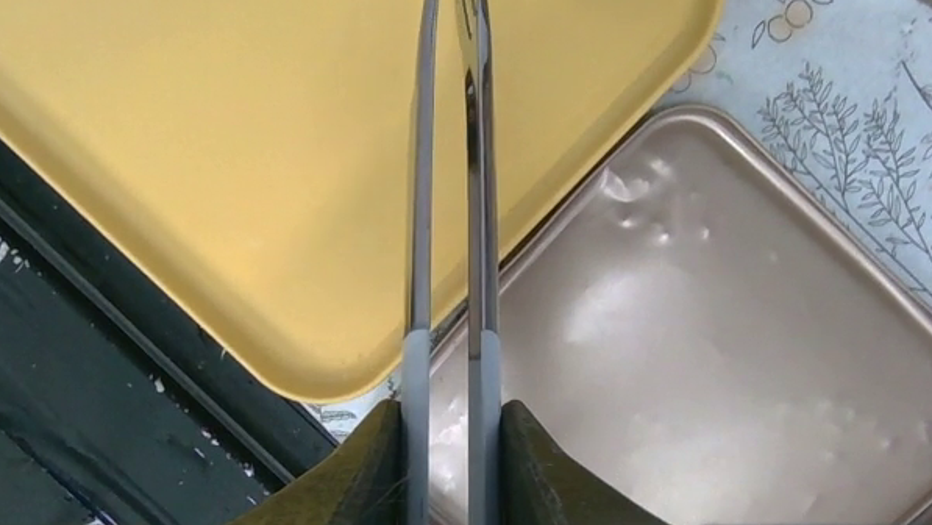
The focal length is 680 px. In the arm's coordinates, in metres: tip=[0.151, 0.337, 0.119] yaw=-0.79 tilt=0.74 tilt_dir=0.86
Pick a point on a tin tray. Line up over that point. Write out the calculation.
Tin tray: at (736, 371)
Where the gripper would land: (473, 340)
Offset right in the picture ≈ 0.099 m
Offset up in the picture ≈ -0.012 m
Picture right, in the arm's axes = (cos(yaw), sin(yaw)) = (cos(-0.79), sin(-0.79)) = (0.704, -0.710)
Picture up, in the arm's axes = (-sin(yaw), cos(yaw)) = (0.710, 0.704)
Move = offset right * picture right + offset up * picture up = 0.099 * (0.704, -0.710) + (-0.012) * (0.710, 0.704) = (0.061, -0.079) m
New position = tip + move = (0.151, 0.337) + (0.061, -0.079) = (0.212, 0.258) m
Distance to move = sqrt(0.061^2 + (-0.079)^2) = 0.100 m
Already lined up (within 0.02 m)? 0.100 >= 0.02, so no
